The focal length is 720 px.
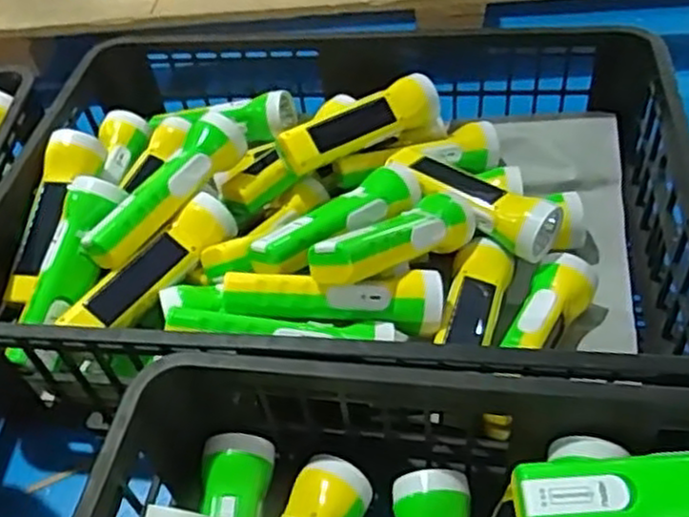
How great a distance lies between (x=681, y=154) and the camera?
0.604 metres

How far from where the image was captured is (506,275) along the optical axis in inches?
25.36

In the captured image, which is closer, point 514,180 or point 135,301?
point 135,301

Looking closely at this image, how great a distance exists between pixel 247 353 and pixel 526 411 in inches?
7.31

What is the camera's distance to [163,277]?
0.599 meters

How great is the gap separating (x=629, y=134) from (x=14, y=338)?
2.017ft

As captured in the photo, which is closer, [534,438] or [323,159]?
[534,438]

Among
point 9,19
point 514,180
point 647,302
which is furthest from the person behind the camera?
point 9,19

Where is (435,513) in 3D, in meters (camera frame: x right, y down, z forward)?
(0.061, 0.169, 0.478)

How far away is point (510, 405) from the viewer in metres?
0.455

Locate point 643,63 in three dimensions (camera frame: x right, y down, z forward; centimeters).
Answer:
(29.5, -19.2, 70.9)

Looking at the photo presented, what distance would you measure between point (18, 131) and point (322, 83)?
0.319m

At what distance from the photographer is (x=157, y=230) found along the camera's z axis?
60.0 centimetres

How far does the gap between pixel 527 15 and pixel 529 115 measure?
0.156 m

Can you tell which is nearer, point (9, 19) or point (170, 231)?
point (170, 231)

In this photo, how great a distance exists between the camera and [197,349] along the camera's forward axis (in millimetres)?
491

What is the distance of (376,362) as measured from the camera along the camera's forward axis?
0.468 m

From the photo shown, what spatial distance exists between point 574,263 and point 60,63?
679 millimetres

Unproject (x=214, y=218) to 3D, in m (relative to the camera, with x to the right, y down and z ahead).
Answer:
(-0.112, -0.034, 0.622)

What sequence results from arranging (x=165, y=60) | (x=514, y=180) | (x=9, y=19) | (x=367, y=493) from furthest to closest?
1. (x=9, y=19)
2. (x=165, y=60)
3. (x=514, y=180)
4. (x=367, y=493)

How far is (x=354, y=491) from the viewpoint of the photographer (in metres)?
0.495

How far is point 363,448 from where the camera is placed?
55.3 centimetres

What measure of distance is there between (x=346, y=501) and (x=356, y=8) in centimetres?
57.3
